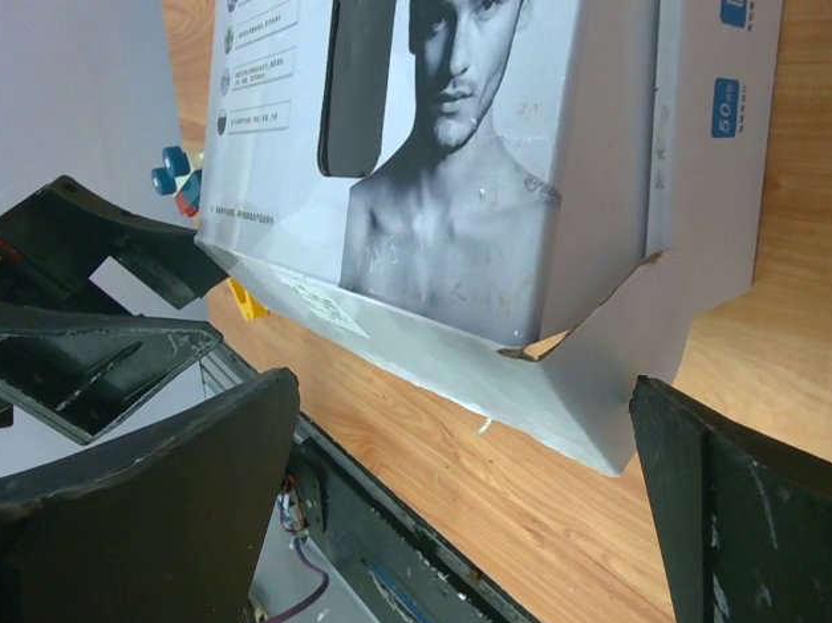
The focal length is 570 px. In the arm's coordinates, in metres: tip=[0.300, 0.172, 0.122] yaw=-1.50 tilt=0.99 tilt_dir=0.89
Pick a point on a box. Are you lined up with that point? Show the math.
Box: at (485, 158)
Where the gripper would land, going straight down: (487, 375)
Offset right in the image: about -0.002 m
Offset up in the image: about 0.056 m
Image right, in the arm's axes = (cos(yaw), sin(yaw)) = (cos(-1.50), sin(-1.50)) = (0.071, -0.997)
Image up, in the arm's axes = (-sin(yaw), cos(yaw)) = (0.997, 0.071)
Move = offset right * image right + offset up * image up = -0.002 * (0.071, -0.997) + 0.056 * (0.997, 0.071) = (0.056, 0.006) m
Goal = tip + move = (0.300, 0.172) + (0.056, 0.006) = (0.356, 0.178) m
Length of the move = sqrt(0.056^2 + 0.006^2) = 0.056 m
Lined up (within 0.02 m)? 0.056 >= 0.02, so no
